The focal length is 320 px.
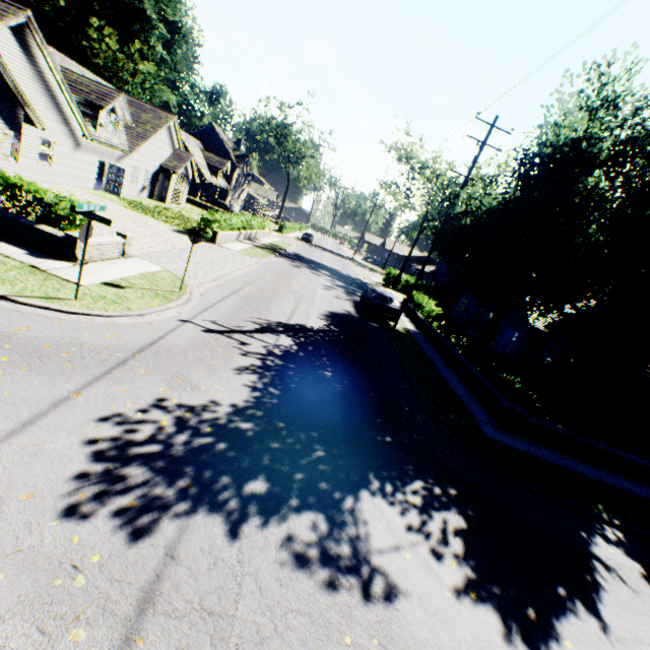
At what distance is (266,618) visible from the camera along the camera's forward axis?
12.1ft

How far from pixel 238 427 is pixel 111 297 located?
589 centimetres

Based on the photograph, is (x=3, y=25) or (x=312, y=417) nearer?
(x=312, y=417)

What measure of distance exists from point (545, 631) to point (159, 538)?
19.0ft

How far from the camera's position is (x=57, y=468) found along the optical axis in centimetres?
430

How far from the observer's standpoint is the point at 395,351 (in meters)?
15.6

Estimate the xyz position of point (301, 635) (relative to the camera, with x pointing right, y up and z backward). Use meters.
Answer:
(-0.27, -3.50, -3.67)

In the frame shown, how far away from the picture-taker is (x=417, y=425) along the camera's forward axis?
9516 millimetres

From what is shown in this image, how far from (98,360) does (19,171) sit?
63.3 feet

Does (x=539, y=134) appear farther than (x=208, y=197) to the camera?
No

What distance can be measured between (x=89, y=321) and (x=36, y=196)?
623 centimetres

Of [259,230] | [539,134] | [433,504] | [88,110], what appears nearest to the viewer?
[433,504]

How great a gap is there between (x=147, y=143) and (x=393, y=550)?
111 feet

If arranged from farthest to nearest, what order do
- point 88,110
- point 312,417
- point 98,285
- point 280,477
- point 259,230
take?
point 259,230 > point 88,110 > point 98,285 > point 312,417 > point 280,477

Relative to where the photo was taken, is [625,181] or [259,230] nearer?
[625,181]

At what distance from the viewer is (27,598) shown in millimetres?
3082

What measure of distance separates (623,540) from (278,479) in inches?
357

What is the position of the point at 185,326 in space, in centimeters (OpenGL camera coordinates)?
(-409, -4, -952)

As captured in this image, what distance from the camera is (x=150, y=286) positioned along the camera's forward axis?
36.2 ft

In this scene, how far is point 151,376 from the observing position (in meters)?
6.82

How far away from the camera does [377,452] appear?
7457 mm

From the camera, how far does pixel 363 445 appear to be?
24.6ft

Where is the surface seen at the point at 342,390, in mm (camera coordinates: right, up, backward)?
(530, -1954, -9695)
